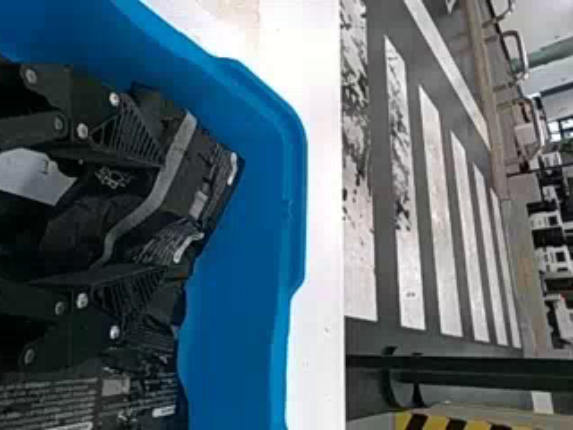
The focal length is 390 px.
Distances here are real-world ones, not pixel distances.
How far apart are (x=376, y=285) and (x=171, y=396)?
6.757 ft

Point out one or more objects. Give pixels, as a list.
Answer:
- crumpled black packet (136, 192)

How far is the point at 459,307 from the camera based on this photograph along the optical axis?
3.317 m

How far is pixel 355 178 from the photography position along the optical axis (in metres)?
2.215

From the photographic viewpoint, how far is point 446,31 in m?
5.162

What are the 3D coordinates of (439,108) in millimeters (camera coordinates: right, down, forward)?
(1631, -1138, 4127)

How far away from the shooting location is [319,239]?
396 millimetres

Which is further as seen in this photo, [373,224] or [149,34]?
[373,224]

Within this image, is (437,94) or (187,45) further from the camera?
(437,94)

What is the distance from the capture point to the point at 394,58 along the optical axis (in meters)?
3.221

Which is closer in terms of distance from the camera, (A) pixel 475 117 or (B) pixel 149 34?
(B) pixel 149 34

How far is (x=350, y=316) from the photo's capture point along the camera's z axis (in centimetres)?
189.0

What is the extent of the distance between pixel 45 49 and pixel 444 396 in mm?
3053

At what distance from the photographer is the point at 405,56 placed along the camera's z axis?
3.485 meters

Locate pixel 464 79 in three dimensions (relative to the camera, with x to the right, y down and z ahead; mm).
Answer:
(2498, -1899, 5416)

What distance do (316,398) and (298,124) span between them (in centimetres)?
24.1

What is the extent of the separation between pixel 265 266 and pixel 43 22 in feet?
0.559

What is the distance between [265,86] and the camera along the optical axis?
0.249m
